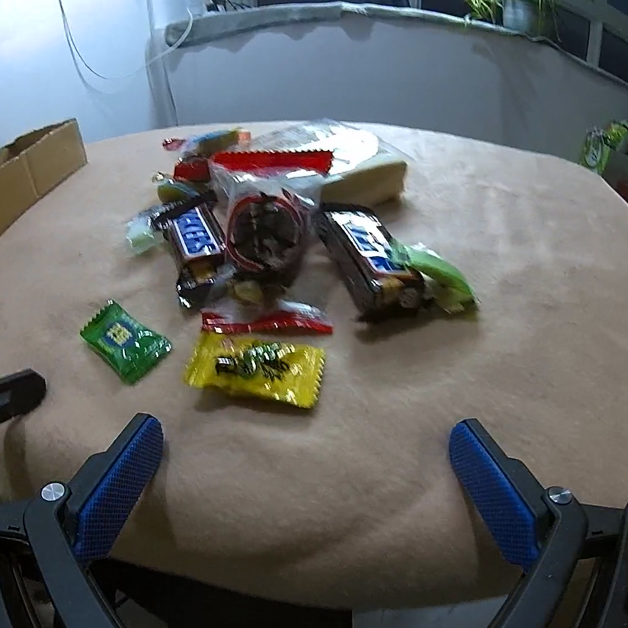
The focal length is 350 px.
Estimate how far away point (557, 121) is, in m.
0.581
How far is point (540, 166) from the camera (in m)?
0.297
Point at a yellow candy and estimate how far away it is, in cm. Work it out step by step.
Pixel: (284, 372)
Endpoints: (192, 355), (320, 379)
Span in pixels = sqrt((320 - 192)**2 + (379 - 355)**2) = 130 px
Actual span ~ 4.9 cm
Distance = focal length * actual span / span in pixels = 350 * 4.9 / 130 = 13.2 cm
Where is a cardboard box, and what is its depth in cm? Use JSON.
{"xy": [43, 159], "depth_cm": 27.2}
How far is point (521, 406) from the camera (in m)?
0.116
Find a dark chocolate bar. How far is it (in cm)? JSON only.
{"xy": [384, 288], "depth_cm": 13.6}
